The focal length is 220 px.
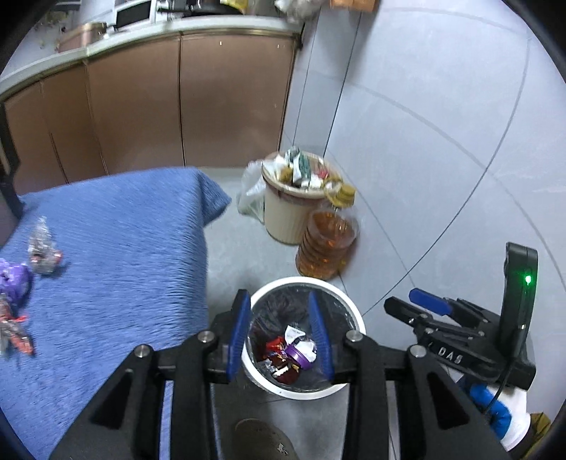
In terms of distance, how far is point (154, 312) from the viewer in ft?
0.524

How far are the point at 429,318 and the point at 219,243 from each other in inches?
29.79

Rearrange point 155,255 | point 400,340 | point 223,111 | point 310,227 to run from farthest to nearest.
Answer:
1. point 223,111
2. point 310,227
3. point 400,340
4. point 155,255

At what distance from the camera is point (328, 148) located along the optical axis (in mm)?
806

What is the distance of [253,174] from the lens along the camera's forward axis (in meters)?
0.783

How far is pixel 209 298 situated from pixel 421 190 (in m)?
0.667

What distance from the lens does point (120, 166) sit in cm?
82.0

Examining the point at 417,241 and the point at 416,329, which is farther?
the point at 417,241

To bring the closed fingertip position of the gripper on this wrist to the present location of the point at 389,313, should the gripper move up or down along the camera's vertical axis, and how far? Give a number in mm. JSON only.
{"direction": "down", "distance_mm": 40}

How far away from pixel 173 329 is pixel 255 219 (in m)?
0.781

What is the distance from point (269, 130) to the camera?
2.931 feet

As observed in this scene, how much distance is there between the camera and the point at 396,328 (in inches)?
18.77

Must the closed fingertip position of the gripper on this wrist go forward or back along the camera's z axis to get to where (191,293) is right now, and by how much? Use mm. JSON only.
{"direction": "forward", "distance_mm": 69}

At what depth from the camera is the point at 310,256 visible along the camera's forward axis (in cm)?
68.4

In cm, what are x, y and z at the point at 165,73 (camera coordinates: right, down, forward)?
(-44.7, -64.7, 57.9)

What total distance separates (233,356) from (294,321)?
1.658 feet

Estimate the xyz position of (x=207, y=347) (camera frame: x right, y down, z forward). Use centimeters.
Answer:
(-2.6, 4.0, 6.9)

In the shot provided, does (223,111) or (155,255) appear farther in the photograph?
(223,111)

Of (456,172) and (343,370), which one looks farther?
(456,172)

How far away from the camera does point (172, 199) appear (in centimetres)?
26.0

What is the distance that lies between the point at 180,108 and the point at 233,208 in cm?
51.3

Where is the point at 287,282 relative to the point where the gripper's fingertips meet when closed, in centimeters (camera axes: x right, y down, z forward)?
(1.6, 5.7, 30.4)

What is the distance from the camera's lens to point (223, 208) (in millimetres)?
395

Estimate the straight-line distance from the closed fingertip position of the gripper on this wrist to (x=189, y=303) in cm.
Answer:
10.8

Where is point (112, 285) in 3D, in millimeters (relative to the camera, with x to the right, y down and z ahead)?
(-169, 48, 167)

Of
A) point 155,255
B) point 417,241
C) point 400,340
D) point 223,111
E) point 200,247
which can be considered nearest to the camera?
point 155,255

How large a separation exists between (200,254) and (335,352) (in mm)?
216
